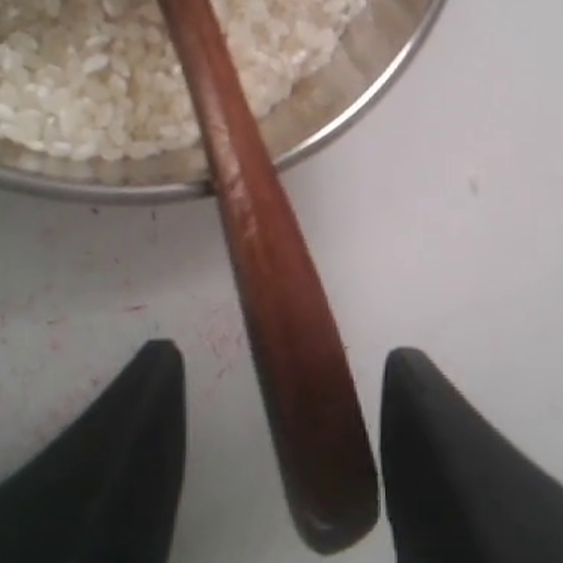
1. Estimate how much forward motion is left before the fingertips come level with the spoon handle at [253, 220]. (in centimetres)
roughly 0.6cm
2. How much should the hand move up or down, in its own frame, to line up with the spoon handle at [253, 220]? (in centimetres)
3.3cm up
